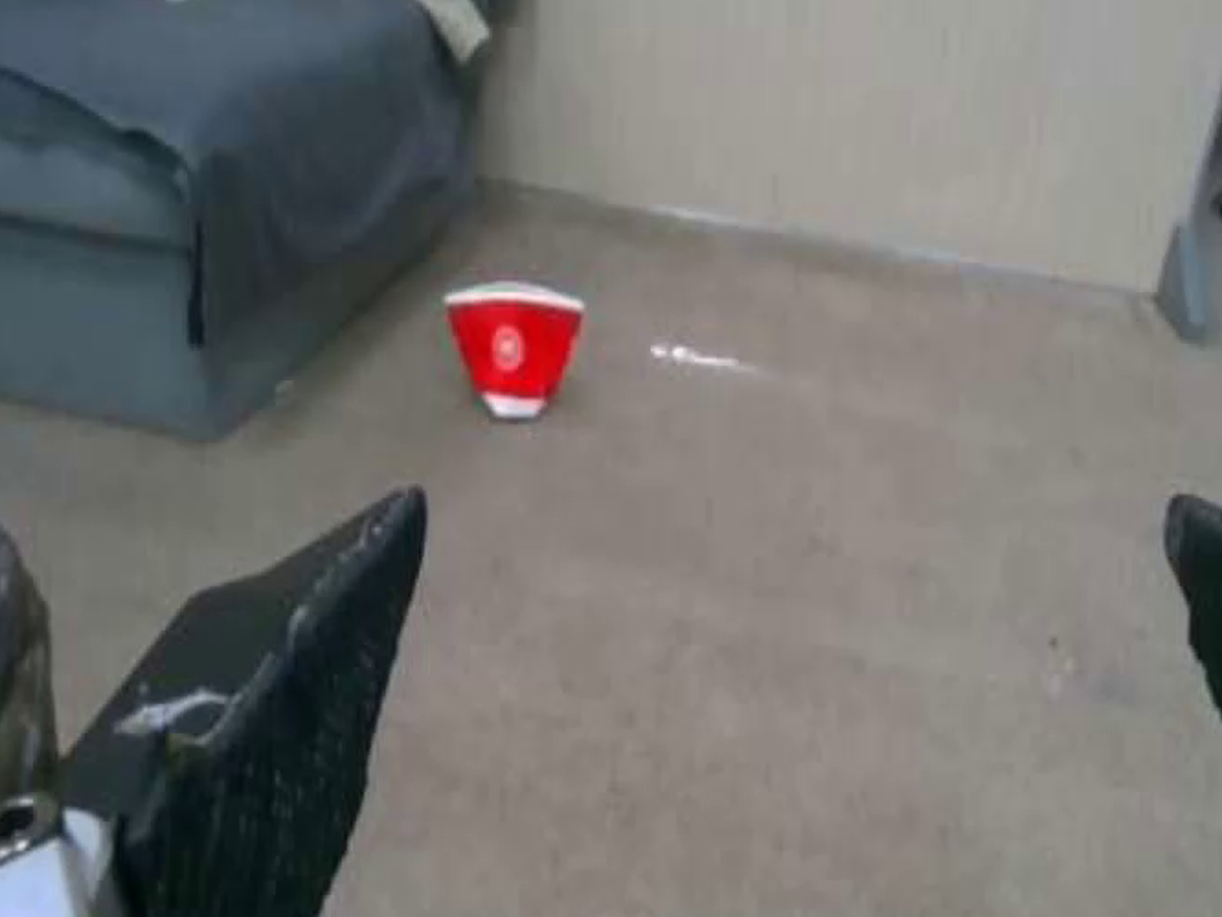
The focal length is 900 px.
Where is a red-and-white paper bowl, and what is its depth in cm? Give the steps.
Location: (513, 331)
Edge pixels: (465, 362), (577, 334)
Size in pixels = sqrt((577 - 465)**2 + (362 - 334)**2) = 115 px
Real size ~ 12.8 cm
Distance from the camera = focal length * real size / size in pixels = 900 * 12.8 / 115 = 100.2 cm
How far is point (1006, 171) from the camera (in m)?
1.43
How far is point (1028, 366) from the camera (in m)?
1.26
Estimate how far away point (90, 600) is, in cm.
76.0
